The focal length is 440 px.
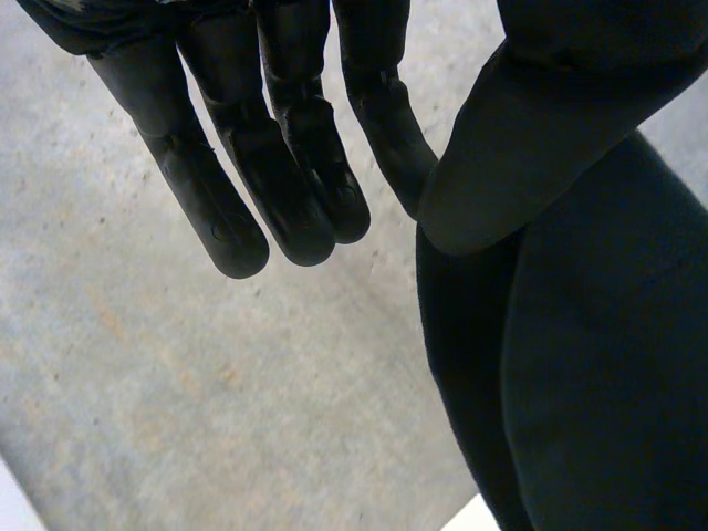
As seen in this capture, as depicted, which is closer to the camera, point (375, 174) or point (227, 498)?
point (227, 498)

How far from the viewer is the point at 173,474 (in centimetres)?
65.7

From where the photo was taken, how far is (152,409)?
2.206ft

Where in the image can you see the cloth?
(597, 387)

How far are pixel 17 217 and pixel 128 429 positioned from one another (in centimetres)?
39.4

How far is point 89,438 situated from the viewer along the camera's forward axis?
2.132ft

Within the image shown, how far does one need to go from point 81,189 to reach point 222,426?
46.5 centimetres

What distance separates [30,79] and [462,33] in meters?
0.842

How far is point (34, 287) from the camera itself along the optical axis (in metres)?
0.686

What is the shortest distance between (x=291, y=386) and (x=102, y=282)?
0.352m

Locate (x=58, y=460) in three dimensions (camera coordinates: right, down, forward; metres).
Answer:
(-0.440, 0.284, 0.638)

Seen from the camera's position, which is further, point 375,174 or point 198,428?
point 375,174

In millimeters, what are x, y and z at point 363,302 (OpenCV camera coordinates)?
(15, 58, 763)

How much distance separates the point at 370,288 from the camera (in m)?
0.771

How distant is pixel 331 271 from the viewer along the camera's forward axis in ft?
2.515

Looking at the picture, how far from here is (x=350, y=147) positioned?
829 millimetres

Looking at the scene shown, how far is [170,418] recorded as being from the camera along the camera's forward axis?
2.210ft
